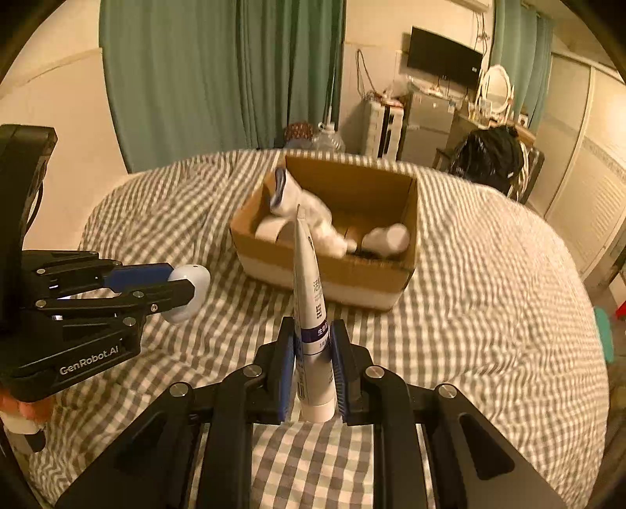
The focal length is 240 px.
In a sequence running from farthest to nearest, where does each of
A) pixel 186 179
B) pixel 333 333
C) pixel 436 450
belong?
pixel 186 179, pixel 333 333, pixel 436 450

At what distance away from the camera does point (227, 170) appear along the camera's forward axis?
0.516 m

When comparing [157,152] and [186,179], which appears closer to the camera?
[186,179]

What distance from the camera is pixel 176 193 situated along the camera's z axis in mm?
382

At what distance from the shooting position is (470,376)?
0.787 feet

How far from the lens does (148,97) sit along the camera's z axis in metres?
0.716

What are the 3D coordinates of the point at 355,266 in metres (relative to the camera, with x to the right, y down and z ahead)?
(0.044, 0.004, 0.249)

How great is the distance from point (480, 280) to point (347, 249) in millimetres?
251

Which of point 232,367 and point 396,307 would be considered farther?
point 396,307

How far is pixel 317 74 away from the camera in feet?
5.628

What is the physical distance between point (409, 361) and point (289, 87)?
7.840 feet

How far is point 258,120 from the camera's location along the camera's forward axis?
2.009 m

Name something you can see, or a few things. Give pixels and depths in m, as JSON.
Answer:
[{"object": "white tube", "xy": [311, 313], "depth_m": 0.099}]

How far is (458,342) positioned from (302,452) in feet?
0.787

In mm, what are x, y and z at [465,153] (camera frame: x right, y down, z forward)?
(894, -641, 1102)

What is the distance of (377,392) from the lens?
0.070 m

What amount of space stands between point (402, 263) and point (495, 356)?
205mm

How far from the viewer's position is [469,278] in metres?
0.351
